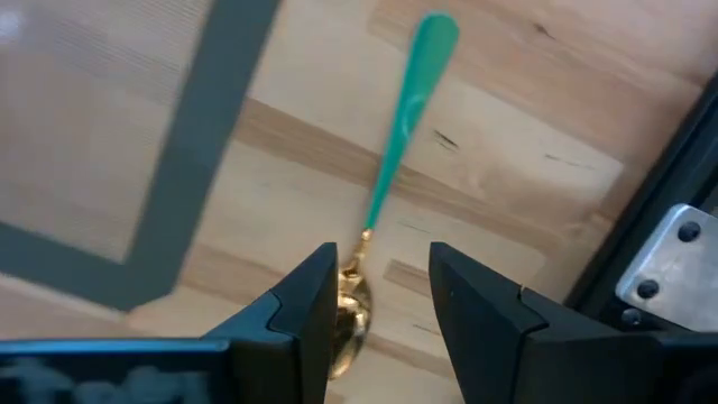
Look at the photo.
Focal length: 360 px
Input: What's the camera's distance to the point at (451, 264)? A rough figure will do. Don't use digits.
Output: Eighty-seven millimetres.
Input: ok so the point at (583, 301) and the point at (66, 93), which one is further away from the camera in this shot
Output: The point at (583, 301).
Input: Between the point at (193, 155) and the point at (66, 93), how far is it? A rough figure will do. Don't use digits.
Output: Fifty-five millimetres.
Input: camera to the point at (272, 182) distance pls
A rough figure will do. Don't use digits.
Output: One hundred sixty-two millimetres.
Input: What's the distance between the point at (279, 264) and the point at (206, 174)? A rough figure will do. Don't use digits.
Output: Fifty-three millimetres.
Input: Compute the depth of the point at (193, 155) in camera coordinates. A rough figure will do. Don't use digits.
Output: One hundred fifty-six millimetres.
